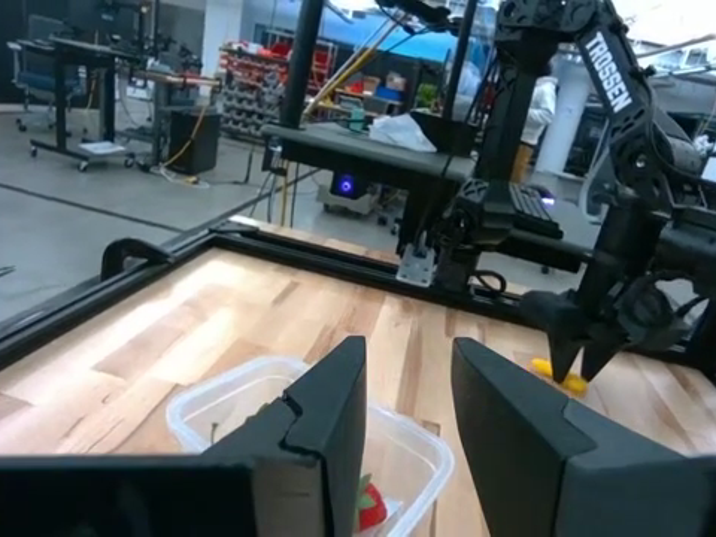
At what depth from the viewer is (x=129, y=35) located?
3.60 meters

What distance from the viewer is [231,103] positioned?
3.86 m

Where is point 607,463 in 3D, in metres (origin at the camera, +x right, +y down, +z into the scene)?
(0.029, 0.022, 0.054)

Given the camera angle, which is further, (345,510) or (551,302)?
(551,302)

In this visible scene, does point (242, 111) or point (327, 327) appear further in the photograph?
point (242, 111)

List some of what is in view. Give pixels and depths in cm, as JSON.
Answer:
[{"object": "tupperware", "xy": [236, 402], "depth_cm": 35.3}]

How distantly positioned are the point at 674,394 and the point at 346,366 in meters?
0.66

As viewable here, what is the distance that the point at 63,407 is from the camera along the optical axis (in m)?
0.36

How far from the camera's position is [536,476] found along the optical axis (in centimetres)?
6.4

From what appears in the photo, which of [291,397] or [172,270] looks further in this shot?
[172,270]

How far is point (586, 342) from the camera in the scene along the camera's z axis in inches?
20.41

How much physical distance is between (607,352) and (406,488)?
0.961ft

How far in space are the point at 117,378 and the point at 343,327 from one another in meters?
0.25

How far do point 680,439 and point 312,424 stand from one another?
585 mm

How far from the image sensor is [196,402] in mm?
323

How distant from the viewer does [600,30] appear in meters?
0.49

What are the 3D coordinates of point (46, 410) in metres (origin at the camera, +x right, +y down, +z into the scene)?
(-0.229, 0.105, 0.356)

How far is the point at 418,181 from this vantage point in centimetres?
76.0
